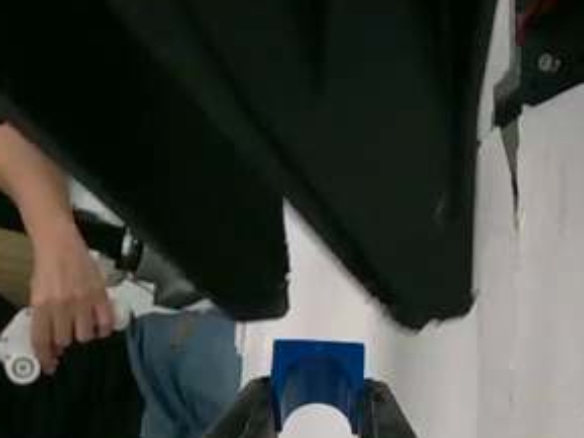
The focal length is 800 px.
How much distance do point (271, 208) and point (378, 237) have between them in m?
0.060

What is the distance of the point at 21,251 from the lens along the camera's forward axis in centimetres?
114.0

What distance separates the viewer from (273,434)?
0.111 m

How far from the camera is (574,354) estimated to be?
408mm

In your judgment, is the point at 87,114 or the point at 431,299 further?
the point at 87,114

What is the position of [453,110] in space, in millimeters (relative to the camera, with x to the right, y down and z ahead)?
(21, -14, 101)

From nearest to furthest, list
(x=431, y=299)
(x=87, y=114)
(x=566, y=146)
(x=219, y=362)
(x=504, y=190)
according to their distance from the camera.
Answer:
(x=431, y=299) < (x=87, y=114) < (x=566, y=146) < (x=504, y=190) < (x=219, y=362)

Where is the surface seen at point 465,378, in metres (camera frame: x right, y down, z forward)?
(0.116, 0.106, 0.515)

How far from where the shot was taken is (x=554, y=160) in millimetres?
461

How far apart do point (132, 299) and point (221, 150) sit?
1045 mm

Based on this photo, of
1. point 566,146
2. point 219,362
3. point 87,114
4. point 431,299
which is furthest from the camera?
point 219,362

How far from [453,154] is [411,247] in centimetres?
1.3

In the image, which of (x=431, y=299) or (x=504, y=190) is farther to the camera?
(x=504, y=190)

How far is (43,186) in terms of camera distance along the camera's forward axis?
42.10 inches

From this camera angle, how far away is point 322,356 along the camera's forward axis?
135 millimetres

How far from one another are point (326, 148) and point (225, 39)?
0.017 metres

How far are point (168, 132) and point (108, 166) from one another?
0.51 inches

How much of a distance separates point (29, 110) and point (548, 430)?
0.357 meters

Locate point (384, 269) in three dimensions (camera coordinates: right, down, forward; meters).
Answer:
(0.012, 0.006, 0.100)

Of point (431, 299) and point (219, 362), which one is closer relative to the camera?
point (431, 299)

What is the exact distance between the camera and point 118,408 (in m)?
1.053

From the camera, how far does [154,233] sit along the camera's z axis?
144 mm

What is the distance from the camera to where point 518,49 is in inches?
20.56
